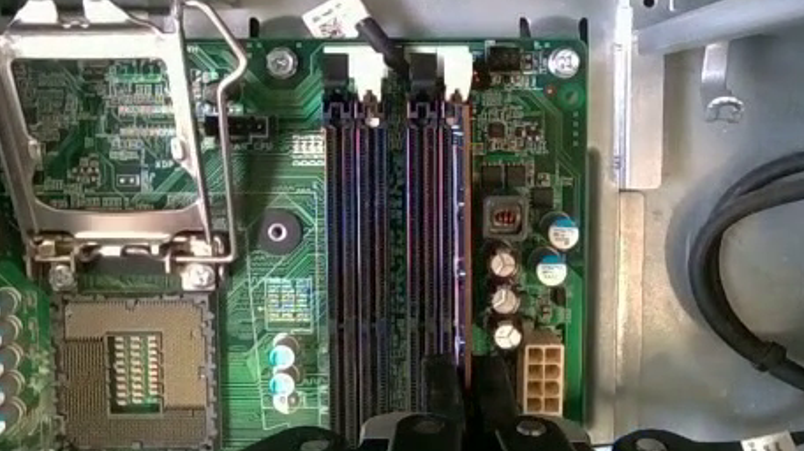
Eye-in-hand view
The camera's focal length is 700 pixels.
### Set the gripper width for the socket: how wide is it?
The true width of the socket is 4.0 cm.

### Checking: how far is the socket from my camera right now?
Looking through the camera, the socket is about 18.2 cm away.

### Find the depth of the ram.
Along the camera's viewing axis, the ram is 16.9 cm out.

### Straight-line distance, the ram at pixel x=459, y=243 to the socket at pixel x=134, y=365?
In the real scene, the ram and the socket are separated by 9.1 cm, point to point.

